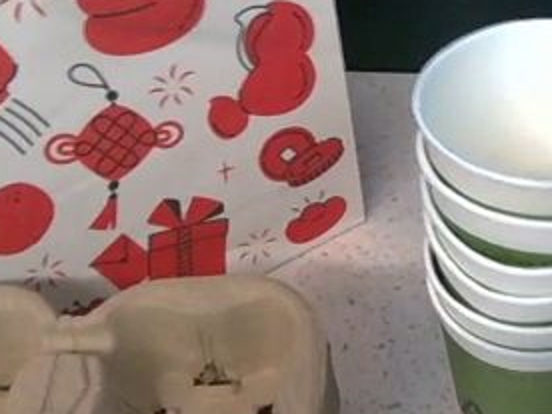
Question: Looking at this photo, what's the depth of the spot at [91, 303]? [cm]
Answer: approx. 43.3 centimetres

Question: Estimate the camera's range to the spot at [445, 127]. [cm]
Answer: approx. 27.4 centimetres

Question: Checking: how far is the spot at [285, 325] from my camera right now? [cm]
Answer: approx. 33.3 centimetres

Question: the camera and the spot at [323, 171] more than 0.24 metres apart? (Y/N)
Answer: Y

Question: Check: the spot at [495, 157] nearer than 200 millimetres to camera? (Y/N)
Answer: N

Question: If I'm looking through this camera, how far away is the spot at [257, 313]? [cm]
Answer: approx. 33.8 centimetres

